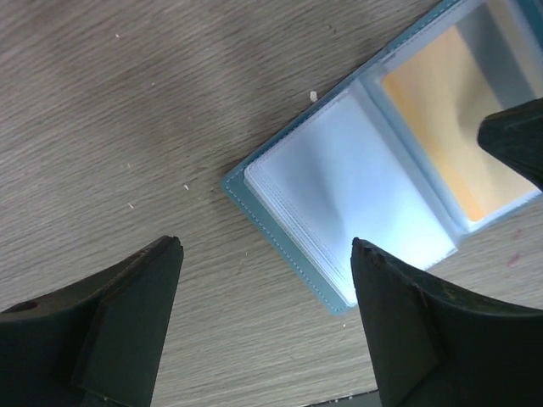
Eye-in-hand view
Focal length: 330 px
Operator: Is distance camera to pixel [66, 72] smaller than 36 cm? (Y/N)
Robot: Y
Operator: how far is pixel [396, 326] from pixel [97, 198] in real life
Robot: 16.5 cm
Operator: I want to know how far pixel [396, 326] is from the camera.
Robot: 9.5 cm
